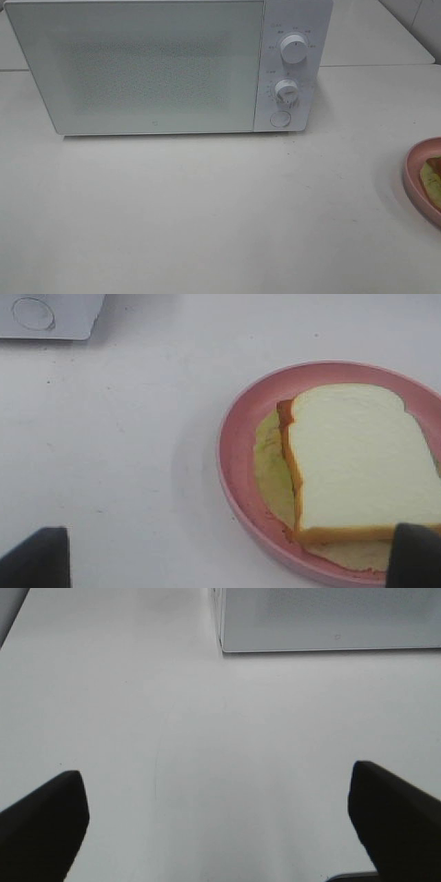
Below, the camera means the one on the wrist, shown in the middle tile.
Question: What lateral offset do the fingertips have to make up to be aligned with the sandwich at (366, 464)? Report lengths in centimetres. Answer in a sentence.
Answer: The TCP must translate sideways to align with the sandwich at (366, 464), by 10.3cm right.

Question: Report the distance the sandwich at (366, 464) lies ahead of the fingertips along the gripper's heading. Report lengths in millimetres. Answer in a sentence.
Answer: In the pointing direction, the distance still to close between the jaws and the sandwich at (366, 464) is 248mm.

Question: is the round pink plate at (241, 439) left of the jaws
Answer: No.

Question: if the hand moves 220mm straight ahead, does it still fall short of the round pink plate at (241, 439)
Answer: Yes.

